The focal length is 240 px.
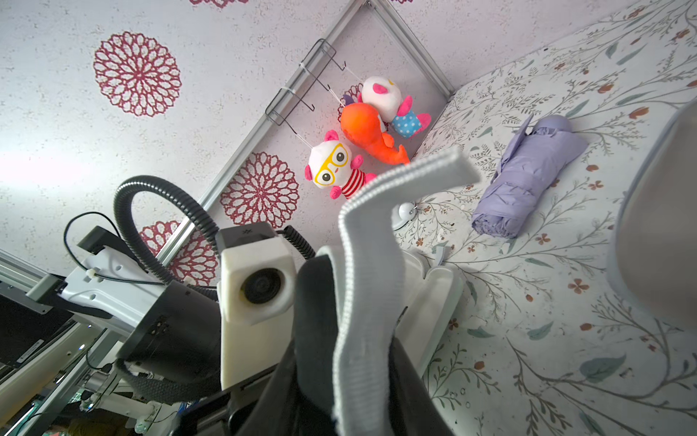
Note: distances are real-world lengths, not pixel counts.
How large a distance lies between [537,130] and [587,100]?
0.311 feet

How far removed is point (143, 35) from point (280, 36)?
30.8 cm

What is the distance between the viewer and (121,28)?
0.544 m

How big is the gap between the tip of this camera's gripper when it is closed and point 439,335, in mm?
242

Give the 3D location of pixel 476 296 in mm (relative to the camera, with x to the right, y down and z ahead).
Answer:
(165, 98, 307)

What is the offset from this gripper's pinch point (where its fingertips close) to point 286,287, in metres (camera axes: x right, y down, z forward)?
(-0.031, -0.015, 0.030)

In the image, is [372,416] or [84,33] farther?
[84,33]

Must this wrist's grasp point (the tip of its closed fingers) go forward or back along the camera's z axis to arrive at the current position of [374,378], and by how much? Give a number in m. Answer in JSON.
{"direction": "back", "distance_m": 0.026}

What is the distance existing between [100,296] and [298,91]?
56.0 centimetres

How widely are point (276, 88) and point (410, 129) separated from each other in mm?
380

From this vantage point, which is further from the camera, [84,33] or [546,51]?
[84,33]

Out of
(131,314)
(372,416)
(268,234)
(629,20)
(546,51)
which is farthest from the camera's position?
(546,51)

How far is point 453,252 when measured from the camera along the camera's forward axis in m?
0.377

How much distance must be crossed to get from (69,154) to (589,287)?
0.921 metres

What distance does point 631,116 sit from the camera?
282 millimetres

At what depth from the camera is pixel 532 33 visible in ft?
1.729

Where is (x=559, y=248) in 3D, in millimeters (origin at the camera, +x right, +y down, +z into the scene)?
(232, 35, 263)

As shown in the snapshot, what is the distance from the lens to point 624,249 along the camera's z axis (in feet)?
0.590

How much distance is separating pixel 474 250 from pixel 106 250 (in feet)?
1.558

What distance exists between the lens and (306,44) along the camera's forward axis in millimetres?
661

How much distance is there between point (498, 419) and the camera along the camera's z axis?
0.728 feet

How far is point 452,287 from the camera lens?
0.294 meters

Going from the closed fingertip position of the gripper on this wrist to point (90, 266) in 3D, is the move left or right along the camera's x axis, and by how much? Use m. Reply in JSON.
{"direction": "left", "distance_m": 0.304}

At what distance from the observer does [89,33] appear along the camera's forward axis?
527mm

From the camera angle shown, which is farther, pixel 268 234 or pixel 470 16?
pixel 470 16

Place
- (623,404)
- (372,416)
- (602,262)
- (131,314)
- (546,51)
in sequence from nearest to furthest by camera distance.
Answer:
(372,416) → (623,404) → (602,262) → (131,314) → (546,51)

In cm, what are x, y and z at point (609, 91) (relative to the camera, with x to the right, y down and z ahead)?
(35.2, -15.1, 32.3)
